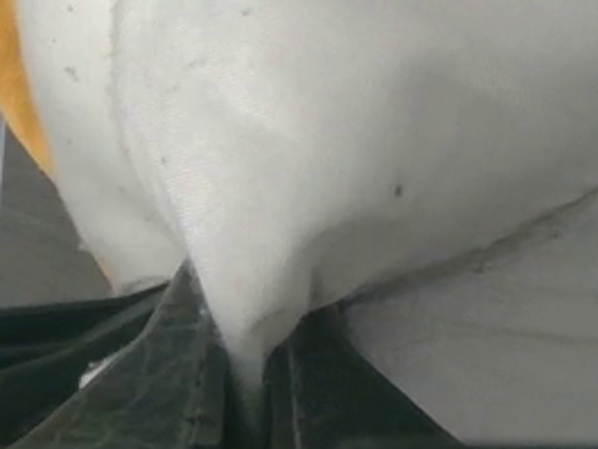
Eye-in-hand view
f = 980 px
depth reading for pixel [411, 301]: 150 millimetres
camera depth of pixel [504, 244]: 148 millimetres
depth to pixel [495, 335]: 158 millimetres
lens-to-pixel [251, 199] distance: 127 millimetres
camera depth of pixel [445, 66]: 133 millimetres
Euclidean distance pixel [233, 55] to pixel [445, 66]: 29 millimetres
pixel [459, 10] distance from viewpoint: 132 millimetres
pixel [233, 55] z distance from camera: 133 millimetres
